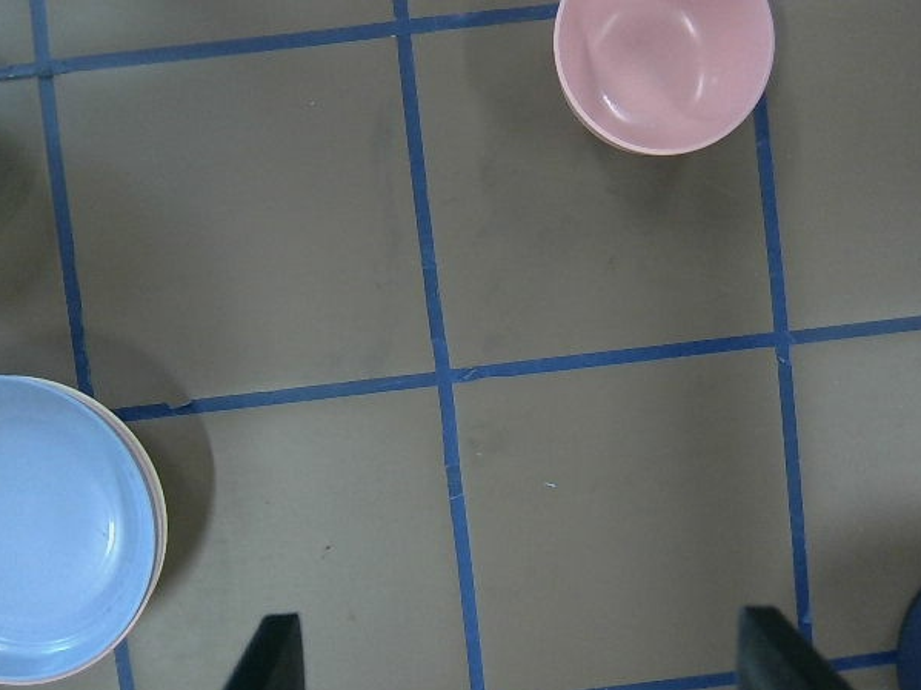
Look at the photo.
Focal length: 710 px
Which way is the pale pink plate at (x=660, y=76) from the hand, and how far along each of the hand's axes (millimetres)?
right: 120; up: 226; forward: 342
Can you confirm the light blue plate at (x=62, y=521) lies to the right of the end effector? Reply YES or NO.
NO
How much approach distance remains between the fingertips and the light blue plate at (x=62, y=521) (millimetres)? Just the number.
323
